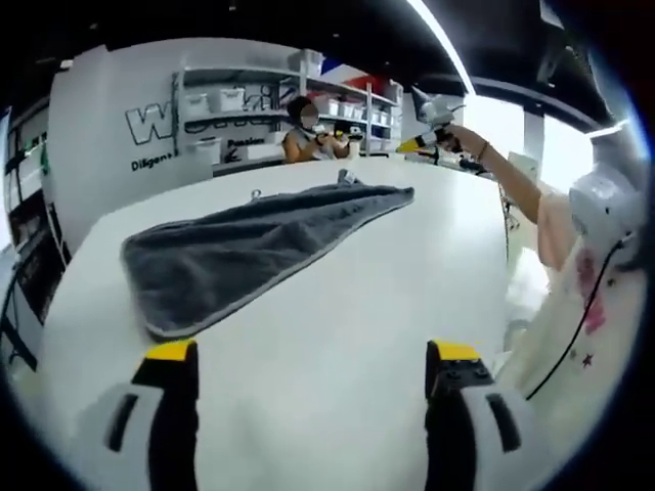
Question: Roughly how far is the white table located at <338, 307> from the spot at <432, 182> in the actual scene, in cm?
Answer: 95.6

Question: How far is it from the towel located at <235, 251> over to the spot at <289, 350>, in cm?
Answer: 17.8

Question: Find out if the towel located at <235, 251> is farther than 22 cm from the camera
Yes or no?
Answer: yes

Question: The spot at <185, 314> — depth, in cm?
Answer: 19.4

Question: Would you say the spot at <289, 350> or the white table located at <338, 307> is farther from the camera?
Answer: white table located at <338, 307>

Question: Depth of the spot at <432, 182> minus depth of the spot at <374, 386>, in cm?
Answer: 78.6

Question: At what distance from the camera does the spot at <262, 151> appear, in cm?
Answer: 221.6

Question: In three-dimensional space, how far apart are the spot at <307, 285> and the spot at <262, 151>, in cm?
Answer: 234.1

